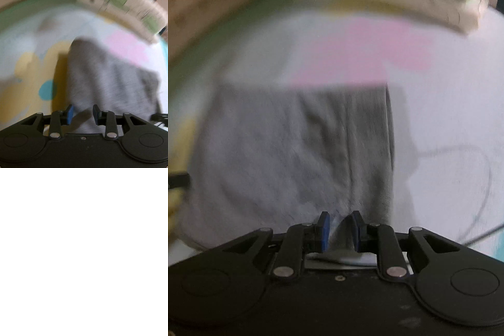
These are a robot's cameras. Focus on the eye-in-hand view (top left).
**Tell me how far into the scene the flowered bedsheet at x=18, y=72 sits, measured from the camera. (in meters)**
Approximately 0.195 m.

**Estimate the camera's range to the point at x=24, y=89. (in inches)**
Approximately 7.2 in.

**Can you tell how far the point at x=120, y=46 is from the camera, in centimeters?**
Approximately 36.3 cm.

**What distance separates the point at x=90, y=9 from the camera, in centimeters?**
Approximately 51.6 cm.

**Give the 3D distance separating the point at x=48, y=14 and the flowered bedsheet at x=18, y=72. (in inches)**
Approximately 14.2 in.

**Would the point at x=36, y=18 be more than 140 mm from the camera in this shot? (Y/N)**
Y.

